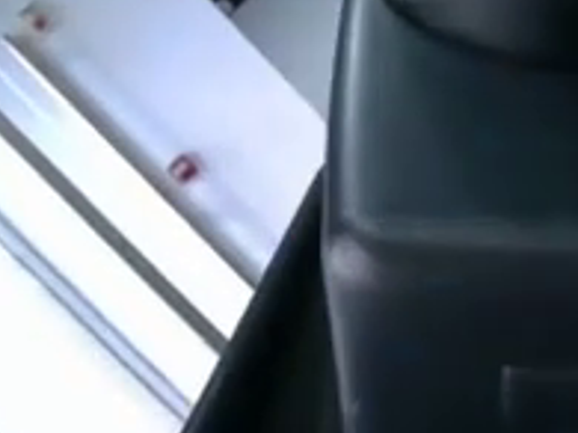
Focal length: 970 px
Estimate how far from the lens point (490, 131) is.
About 0.060 meters

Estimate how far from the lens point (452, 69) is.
About 0.064 meters

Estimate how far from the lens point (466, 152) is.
About 0.059 meters

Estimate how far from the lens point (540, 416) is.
About 0.061 meters

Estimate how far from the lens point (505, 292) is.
About 0.055 meters

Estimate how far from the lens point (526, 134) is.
About 0.059 meters

